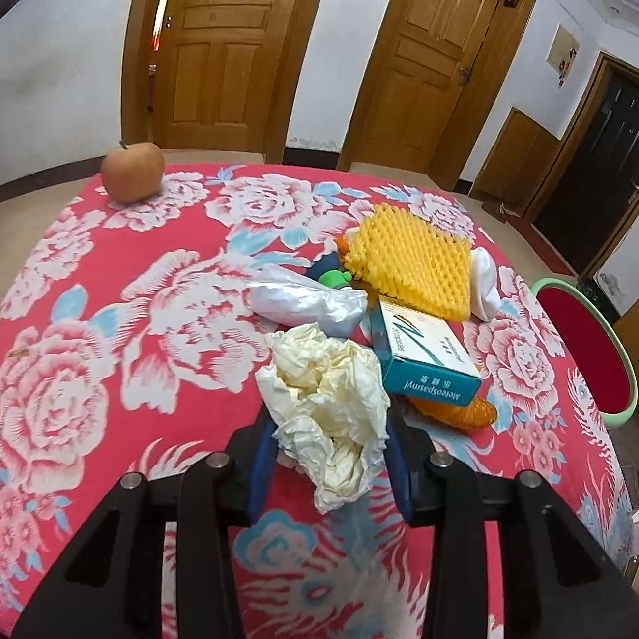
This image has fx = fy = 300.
Is the paper @ 325,398 farther from the camera than the yellow bumpy sponge, or is it the other way around?
the yellow bumpy sponge
Jaw opening for the paper @ 325,398, in cm?
about 3.9 centimetres
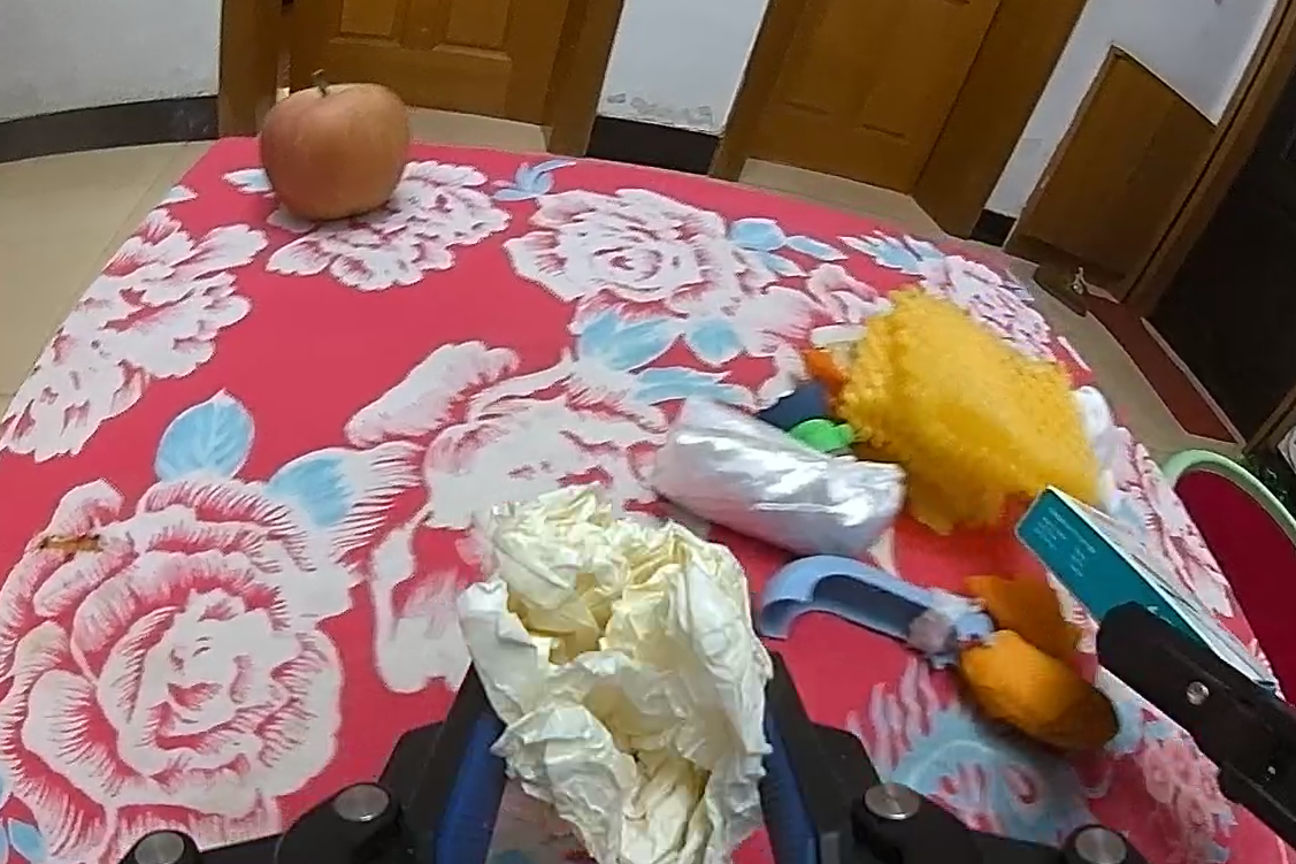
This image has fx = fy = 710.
Is the red rose-patterned cloth farther from the camera than the paper @ 621,663, or is it the other way around?
the red rose-patterned cloth
Jaw opening for the white wrapper @ 729,466, in cm?
about 3.1 centimetres
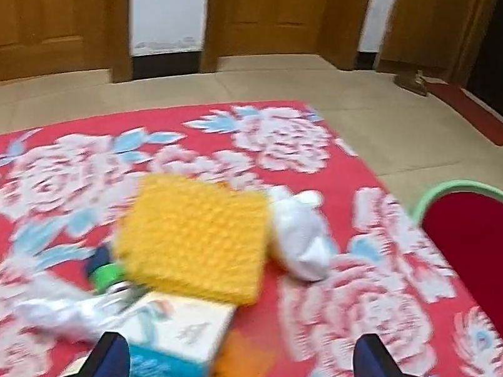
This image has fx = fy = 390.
Jaw opening for the yellow bumpy sponge, in cm?
about 9.1 centimetres
